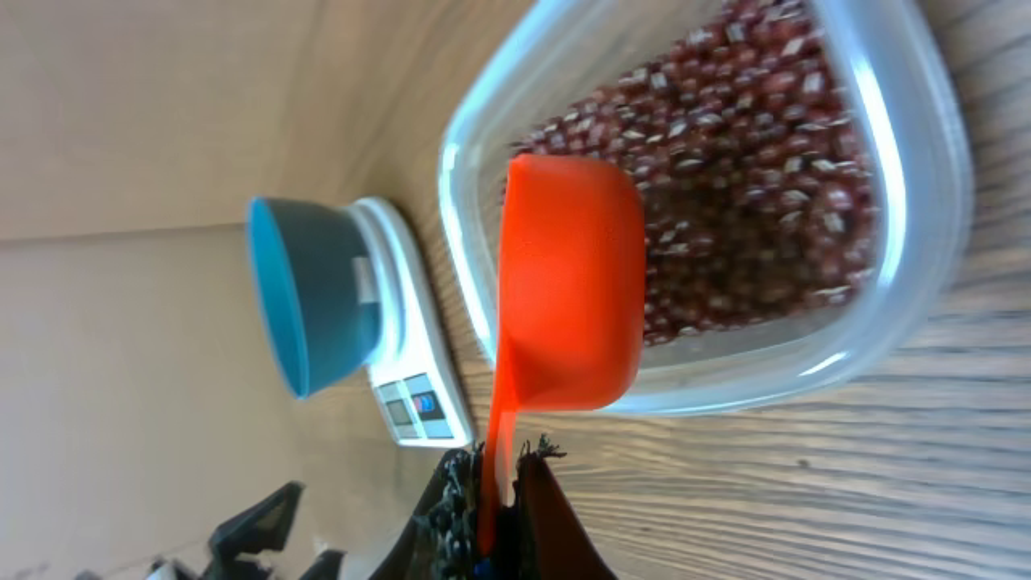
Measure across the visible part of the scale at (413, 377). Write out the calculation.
True size ≈ 21.1 cm
Opposite edges: (359, 201), (434, 446)
Size in pixels = √((434 - 359)² + (446 - 201)²) = 256 px
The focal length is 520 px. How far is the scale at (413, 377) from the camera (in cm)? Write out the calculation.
Distance from the camera = focal length × true size / size in pixels = 520 × 21.1 / 256 = 42.9 cm
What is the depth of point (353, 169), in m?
0.52
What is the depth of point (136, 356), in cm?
97.3
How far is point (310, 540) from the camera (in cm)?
112.2
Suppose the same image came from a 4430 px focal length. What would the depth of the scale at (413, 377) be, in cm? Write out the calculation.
Distance from the camera = focal length × true size / size in pixels = 4430 × 21.1 / 256 = 365.1 cm
